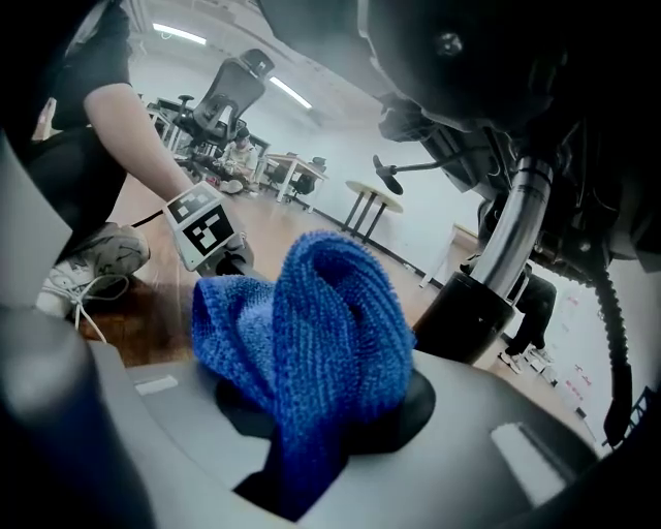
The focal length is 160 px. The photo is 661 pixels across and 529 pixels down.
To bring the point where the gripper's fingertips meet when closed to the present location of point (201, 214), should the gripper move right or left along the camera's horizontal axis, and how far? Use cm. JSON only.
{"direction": "left", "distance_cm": 12.5}

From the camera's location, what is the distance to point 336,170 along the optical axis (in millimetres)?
2885

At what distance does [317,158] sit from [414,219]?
2391mm

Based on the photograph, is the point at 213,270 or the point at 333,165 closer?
the point at 213,270

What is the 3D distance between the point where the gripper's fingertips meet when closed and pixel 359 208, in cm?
269.2

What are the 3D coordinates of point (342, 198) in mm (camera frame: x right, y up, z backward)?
(253, 1149, -2811)

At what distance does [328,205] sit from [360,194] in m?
0.700

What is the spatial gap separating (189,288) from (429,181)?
298.3cm

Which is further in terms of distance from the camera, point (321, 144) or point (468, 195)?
point (321, 144)

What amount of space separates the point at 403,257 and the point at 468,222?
1175 millimetres

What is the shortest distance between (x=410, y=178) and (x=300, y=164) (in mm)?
1838

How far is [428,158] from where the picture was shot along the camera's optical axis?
2095 millimetres

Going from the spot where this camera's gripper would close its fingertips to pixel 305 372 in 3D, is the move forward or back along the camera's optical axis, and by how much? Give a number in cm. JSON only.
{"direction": "back", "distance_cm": 5.8}

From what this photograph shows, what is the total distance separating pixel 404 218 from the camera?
2332 millimetres

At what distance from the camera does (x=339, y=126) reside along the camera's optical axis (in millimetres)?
2835

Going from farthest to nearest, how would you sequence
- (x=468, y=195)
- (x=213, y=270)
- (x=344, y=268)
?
(x=468, y=195)
(x=213, y=270)
(x=344, y=268)

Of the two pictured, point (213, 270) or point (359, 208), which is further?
point (359, 208)

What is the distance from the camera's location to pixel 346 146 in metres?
2.775

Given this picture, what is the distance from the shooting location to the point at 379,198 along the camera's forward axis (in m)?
2.189

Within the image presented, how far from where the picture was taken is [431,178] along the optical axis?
6.872ft

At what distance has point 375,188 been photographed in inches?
77.04

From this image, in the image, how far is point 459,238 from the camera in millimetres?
1387

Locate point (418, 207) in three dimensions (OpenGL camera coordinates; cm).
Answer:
(143.5, 84.4, -221.7)

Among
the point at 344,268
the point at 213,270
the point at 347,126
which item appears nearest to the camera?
the point at 344,268

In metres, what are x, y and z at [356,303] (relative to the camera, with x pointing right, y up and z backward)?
(0.012, -0.018, -0.062)

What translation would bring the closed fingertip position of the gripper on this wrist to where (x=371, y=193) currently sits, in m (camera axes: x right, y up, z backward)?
(0.640, 1.044, -2.077)

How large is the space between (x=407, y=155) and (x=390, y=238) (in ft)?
5.011
